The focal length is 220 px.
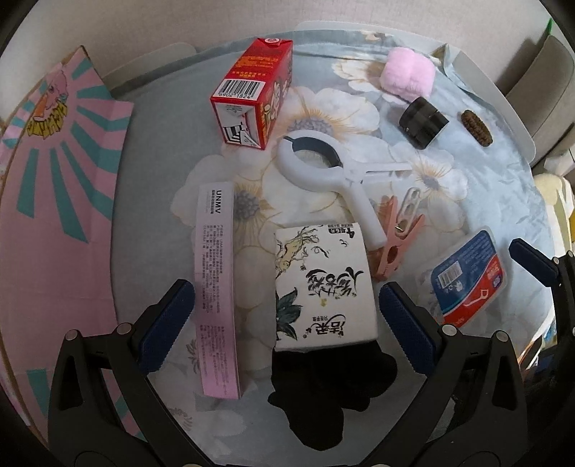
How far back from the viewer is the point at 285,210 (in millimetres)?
147

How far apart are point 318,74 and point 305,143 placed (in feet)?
0.362

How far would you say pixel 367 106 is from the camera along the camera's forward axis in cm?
18.0

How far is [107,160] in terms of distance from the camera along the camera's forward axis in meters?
0.158

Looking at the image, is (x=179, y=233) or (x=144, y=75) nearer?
(x=179, y=233)

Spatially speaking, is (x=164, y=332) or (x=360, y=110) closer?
(x=164, y=332)

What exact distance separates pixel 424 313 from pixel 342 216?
0.085m

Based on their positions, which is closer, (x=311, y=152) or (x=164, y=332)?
(x=164, y=332)

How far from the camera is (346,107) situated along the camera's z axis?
178 mm

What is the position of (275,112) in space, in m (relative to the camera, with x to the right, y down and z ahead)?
(-0.009, -0.093, 0.160)

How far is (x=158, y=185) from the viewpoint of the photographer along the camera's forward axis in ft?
0.517

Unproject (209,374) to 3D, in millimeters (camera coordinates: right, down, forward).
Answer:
(-46, 88, 106)

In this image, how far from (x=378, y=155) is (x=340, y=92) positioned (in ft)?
0.264

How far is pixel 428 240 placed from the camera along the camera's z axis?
5.72 inches

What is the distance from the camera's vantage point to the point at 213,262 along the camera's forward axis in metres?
0.125

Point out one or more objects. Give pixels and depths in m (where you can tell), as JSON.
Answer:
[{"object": "white ring clamp", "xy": [323, 169]}, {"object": "black cloth", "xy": [331, 381]}, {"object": "white ink-painted tissue pack", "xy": [323, 284]}, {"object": "pink clothespin", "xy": [395, 241], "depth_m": 0.138}, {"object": "long pink box", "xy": [216, 287], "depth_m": 0.121}, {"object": "red milk carton", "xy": [255, 93], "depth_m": 0.122}]

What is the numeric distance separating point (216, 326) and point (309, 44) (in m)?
0.306

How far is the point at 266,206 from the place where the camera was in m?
0.148
